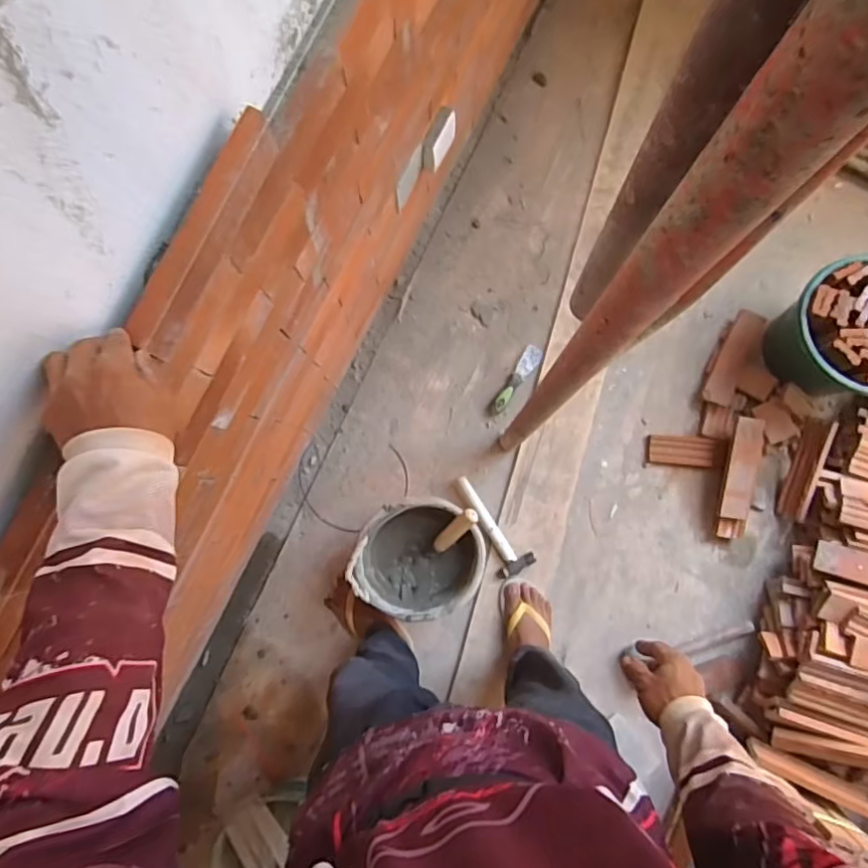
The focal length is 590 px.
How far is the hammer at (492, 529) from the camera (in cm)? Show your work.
Edges: (453, 485), (527, 570)
Real size across the view ≈ 25.4 cm
Size in pixels = sqrt((527 - 453)^2 + (570 - 485)^2) = 113 px
Distance = focal length * real size / size in pixels = 590 * 25.4 / 113 = 132.6 cm
